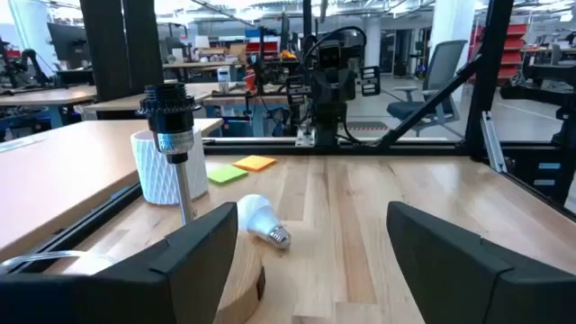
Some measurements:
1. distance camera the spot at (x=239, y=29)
Approximately 513.3 centimeters.
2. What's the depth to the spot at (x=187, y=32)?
Around 507.7 centimeters.
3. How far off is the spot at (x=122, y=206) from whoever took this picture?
The camera is 51.4 centimeters from the spot at (x=122, y=206).
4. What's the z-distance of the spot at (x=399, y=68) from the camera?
453.1 centimeters, roughly.
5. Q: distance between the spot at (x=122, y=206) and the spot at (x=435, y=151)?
Looks like 71.1 centimeters.
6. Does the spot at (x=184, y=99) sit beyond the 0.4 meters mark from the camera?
nope
